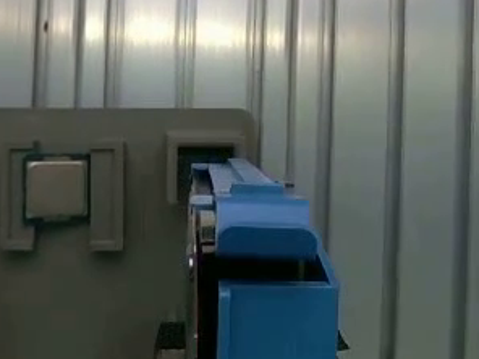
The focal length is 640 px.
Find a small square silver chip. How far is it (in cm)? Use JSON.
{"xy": [57, 188], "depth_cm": 34.0}
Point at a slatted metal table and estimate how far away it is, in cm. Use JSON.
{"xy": [465, 115], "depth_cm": 36.8}
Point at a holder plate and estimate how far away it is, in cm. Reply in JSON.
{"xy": [78, 309], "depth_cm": 34.7}
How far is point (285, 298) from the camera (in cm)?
11.2
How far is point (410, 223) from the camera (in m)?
0.362
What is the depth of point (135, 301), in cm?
34.8
